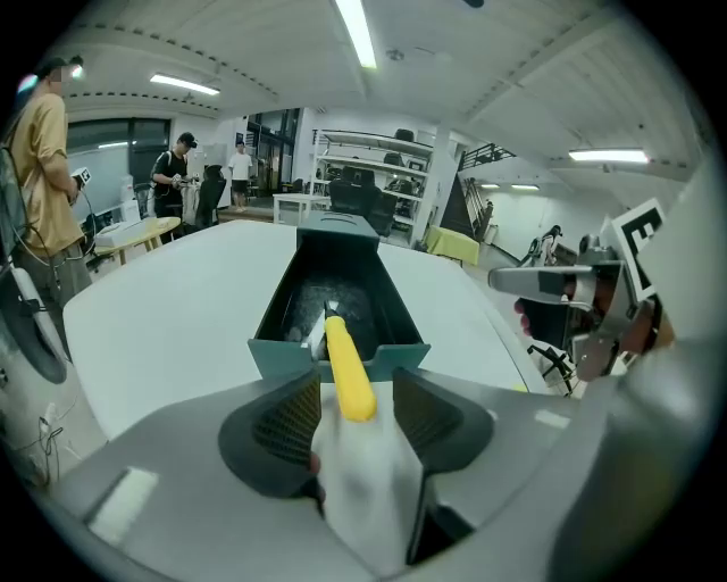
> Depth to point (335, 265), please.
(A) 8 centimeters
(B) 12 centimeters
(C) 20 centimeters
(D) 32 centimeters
D
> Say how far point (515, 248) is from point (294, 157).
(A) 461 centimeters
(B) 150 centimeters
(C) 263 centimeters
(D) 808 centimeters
D
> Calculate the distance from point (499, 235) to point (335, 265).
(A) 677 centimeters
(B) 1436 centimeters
A
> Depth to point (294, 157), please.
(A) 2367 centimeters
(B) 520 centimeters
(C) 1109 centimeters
B
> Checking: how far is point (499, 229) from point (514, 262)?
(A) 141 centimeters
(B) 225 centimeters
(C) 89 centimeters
A
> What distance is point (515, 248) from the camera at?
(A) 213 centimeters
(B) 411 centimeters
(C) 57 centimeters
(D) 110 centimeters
B
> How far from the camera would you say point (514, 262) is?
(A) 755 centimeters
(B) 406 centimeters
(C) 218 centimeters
B
